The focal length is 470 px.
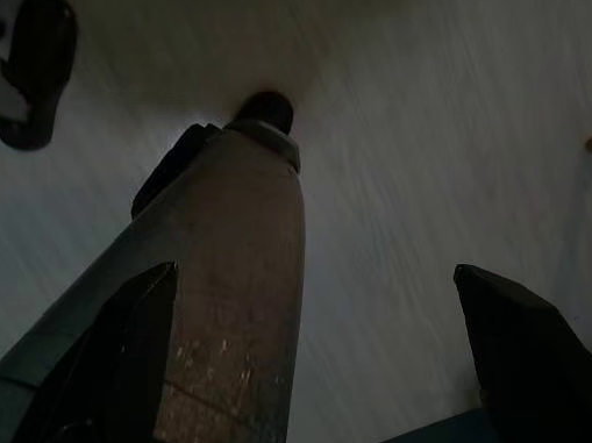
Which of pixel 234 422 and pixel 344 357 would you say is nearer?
pixel 234 422

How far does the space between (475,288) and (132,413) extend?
0.073 metres

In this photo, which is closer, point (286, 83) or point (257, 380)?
point (257, 380)

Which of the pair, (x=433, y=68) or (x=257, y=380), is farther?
(x=433, y=68)

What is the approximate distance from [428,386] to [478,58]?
1.444ft

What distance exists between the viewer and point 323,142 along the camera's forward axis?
572 millimetres

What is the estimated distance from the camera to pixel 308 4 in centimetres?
52.8

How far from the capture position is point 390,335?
65.2cm

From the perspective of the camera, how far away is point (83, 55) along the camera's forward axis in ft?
1.761

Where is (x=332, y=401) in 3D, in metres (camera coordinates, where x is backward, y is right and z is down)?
(-0.689, 0.052, 0.259)

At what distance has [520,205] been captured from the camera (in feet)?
1.989

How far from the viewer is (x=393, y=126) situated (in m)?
0.571

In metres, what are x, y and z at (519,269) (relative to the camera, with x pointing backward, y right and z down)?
(-0.633, 0.292, 0.062)

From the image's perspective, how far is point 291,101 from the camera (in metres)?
0.561

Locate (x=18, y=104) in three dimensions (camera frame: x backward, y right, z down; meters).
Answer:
(-0.460, -0.275, -0.117)

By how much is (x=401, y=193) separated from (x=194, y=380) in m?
0.512

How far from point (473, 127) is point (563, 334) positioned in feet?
1.750

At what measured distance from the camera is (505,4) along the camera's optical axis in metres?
0.533

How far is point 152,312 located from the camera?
9.4 centimetres

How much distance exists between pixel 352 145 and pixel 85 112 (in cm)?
32.1

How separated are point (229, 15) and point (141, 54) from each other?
0.110 m
